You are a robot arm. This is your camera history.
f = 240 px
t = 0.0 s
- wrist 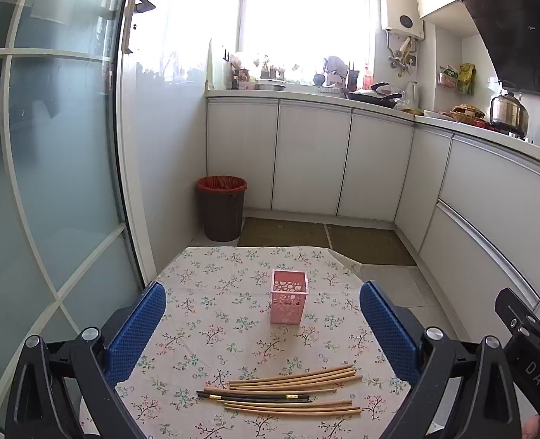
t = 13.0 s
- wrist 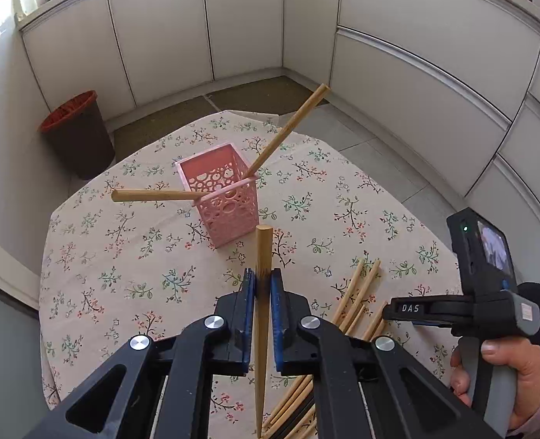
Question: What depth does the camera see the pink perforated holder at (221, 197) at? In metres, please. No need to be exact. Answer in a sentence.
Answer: That's 0.24 m.

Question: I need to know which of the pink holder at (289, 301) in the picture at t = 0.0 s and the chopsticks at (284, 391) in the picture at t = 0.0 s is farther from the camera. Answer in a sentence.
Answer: The pink holder is further away.

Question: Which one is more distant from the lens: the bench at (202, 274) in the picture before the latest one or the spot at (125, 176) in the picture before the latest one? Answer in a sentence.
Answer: That would be the bench at (202, 274) in the picture before the latest one.

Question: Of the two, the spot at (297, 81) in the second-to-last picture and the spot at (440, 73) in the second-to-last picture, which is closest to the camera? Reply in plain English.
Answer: The spot at (440, 73) in the second-to-last picture, by the look of it.

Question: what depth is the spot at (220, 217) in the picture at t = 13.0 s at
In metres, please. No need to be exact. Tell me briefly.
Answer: Close to 0.27 m.

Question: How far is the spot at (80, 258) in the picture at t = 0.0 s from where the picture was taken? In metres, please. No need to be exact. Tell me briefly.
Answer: 0.34 m or so.

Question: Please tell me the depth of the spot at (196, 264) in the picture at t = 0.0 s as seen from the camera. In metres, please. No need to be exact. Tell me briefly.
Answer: About 0.66 m from the camera.

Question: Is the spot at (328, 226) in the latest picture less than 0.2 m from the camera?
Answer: No

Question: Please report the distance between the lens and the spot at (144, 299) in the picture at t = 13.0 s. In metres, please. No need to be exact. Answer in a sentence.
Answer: It's roughly 0.27 m from the lens.

